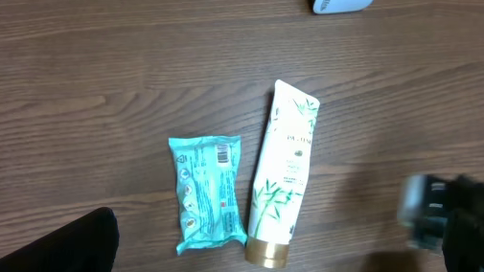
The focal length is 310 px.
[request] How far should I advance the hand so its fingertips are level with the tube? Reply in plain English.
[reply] Around 22.3 centimetres forward.
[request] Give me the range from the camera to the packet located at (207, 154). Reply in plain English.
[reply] Maybe 36.8 centimetres.
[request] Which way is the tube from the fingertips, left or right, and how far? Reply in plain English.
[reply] About 0.6 centimetres to the right, I think.
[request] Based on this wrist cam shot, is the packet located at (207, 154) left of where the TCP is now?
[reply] yes
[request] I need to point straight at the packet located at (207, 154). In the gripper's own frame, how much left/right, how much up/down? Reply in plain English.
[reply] Move the gripper 8.1 centimetres to the left and 13.1 centimetres down.
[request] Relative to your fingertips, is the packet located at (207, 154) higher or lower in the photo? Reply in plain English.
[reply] The packet located at (207, 154) is higher in the photo.
